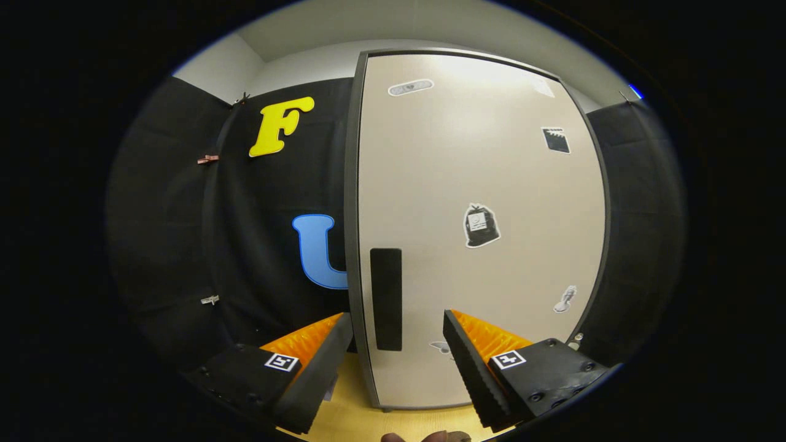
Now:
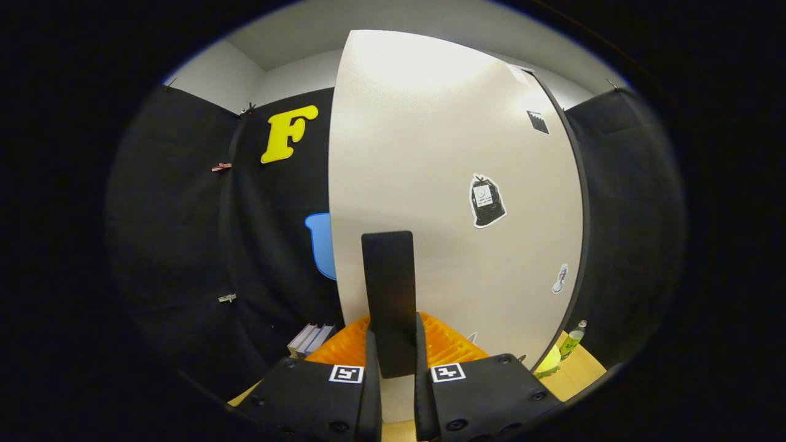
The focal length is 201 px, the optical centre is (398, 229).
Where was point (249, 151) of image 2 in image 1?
[238, 144]
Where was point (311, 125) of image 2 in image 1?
[305, 118]
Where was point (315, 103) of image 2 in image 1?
[312, 94]
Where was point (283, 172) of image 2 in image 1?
[271, 167]
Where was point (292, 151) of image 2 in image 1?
[283, 145]
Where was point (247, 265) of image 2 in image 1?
[230, 265]
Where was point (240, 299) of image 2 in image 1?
[223, 301]
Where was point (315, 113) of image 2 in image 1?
[312, 105]
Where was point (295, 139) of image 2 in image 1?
[287, 131]
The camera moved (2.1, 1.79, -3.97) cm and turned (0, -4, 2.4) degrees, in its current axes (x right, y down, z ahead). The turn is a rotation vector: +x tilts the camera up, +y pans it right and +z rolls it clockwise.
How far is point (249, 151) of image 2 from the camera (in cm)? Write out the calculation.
Same point in image 1: (238, 144)
Lens distortion: too large to triangulate
Depth by eye ~ 70.1 cm
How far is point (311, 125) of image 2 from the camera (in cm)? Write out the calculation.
Same point in image 1: (305, 118)
Lens distortion: too large to triangulate
Depth by eye ~ 67.4 cm
